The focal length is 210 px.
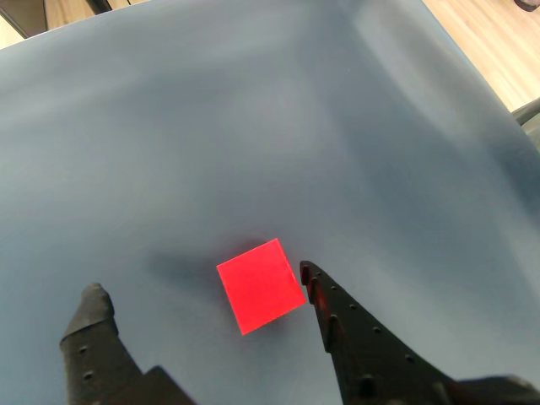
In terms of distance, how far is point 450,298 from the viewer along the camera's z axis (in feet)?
0.510

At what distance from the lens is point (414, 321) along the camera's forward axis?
151mm

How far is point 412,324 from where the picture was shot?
0.151m

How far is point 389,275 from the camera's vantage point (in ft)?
0.516

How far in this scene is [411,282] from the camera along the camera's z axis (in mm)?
157

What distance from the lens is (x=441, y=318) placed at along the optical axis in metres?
0.152

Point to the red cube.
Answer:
[261, 284]

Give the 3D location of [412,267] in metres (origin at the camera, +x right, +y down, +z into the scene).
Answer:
(0.114, 0.050, 0.159)

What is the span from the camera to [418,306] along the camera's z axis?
0.154 m

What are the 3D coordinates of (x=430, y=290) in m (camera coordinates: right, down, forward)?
(0.126, 0.067, 0.156)

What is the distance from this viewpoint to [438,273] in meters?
0.159
